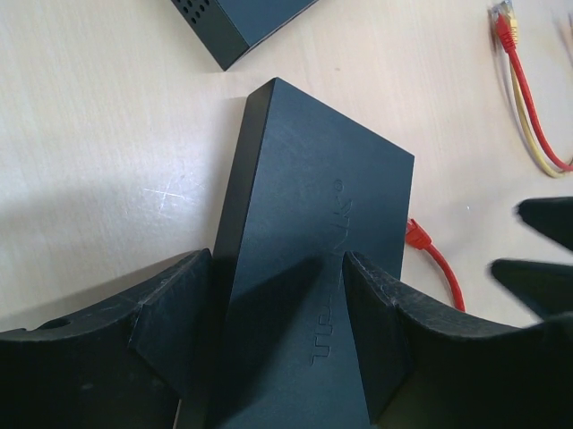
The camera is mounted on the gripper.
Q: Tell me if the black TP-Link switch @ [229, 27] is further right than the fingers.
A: No.
